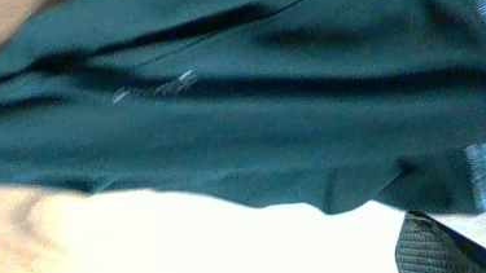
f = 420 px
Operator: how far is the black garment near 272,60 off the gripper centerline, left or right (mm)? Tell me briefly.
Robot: Should be 33 mm right.
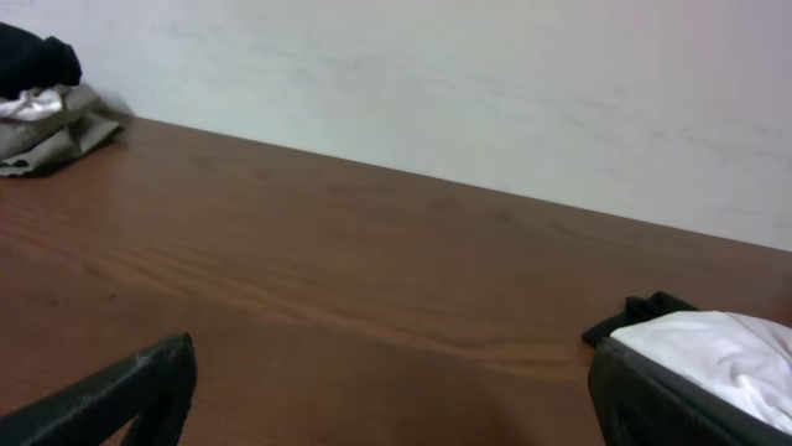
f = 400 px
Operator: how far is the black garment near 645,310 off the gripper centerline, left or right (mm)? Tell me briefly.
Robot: Should be 232 mm right.
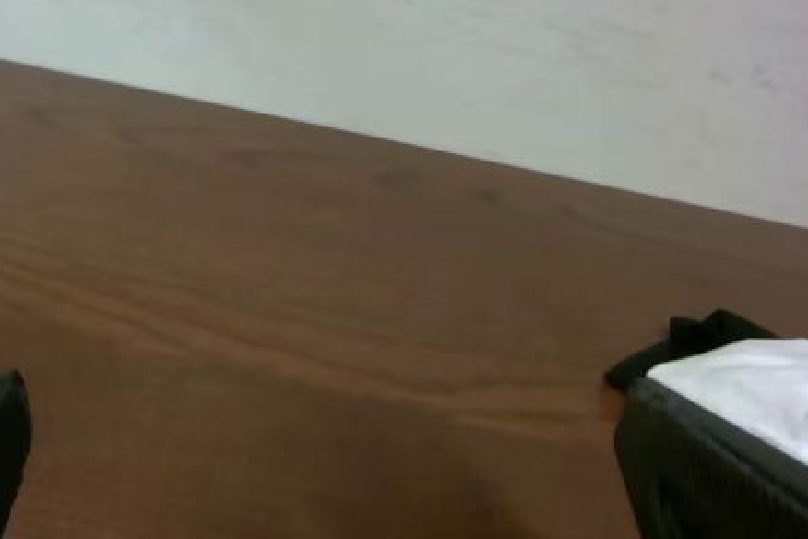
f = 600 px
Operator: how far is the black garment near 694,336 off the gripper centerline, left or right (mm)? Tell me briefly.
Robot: Should be 230 mm right.
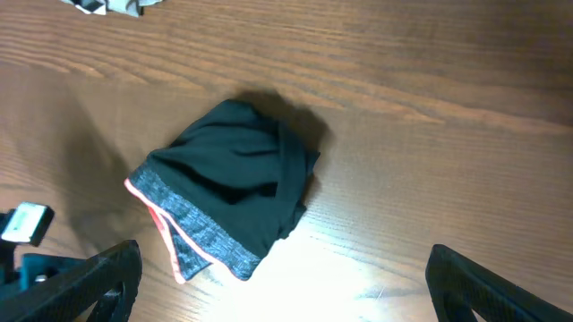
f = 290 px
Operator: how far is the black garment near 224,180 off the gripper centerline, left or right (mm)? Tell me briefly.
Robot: Should be 64 mm left.
